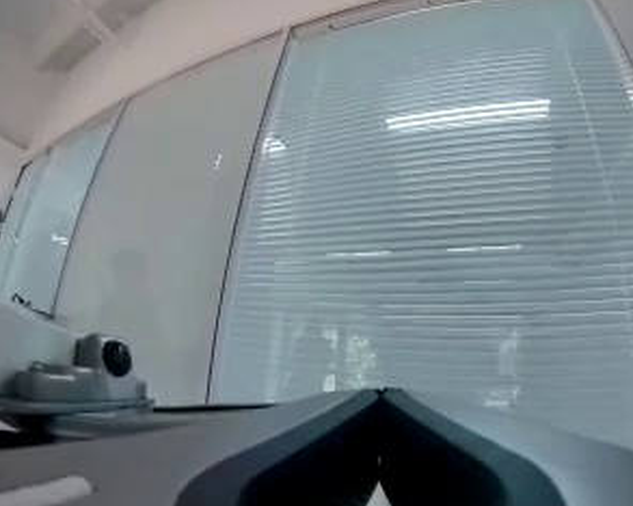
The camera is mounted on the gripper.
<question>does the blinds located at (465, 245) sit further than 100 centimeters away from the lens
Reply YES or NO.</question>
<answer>NO</answer>
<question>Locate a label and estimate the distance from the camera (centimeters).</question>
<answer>no label visible</answer>
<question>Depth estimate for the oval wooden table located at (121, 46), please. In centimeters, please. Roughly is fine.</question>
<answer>not in this picture</answer>
